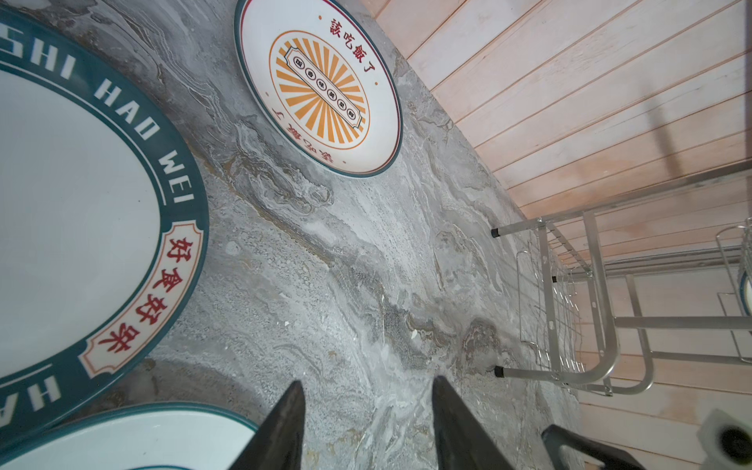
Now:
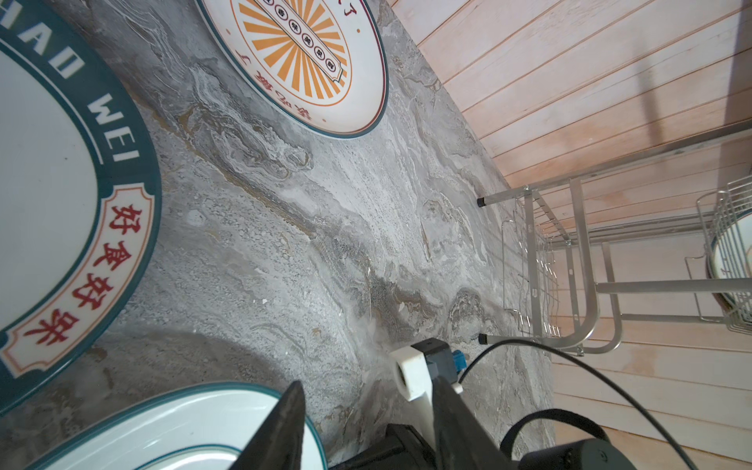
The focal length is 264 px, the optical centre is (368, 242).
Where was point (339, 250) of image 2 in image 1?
[355, 278]
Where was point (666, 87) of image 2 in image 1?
[679, 122]
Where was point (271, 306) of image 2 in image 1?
[292, 328]
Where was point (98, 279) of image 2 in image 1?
[156, 299]
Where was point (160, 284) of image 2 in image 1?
[201, 305]
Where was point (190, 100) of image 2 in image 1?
[234, 150]
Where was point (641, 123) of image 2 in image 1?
[657, 156]
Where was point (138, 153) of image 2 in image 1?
[192, 196]
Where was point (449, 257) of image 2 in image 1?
[462, 286]
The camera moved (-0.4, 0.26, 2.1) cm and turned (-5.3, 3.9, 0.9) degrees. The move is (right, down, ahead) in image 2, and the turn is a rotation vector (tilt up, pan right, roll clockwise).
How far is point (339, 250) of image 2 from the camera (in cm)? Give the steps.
Same point in image 1: (355, 278)
Lens distortion: small
Without the rotation = (355, 278) rotated by (5.3, -3.9, -0.9) degrees = (337, 254)
Disparity in y = 254 - 250 = 4 px, too small to triangulate
Depth ≈ 25.1 cm
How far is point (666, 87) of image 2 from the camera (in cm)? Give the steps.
Same point in image 1: (679, 122)
Lens distortion: small, but non-square pixels can throw off triangulation
Depth ≈ 41.2 cm
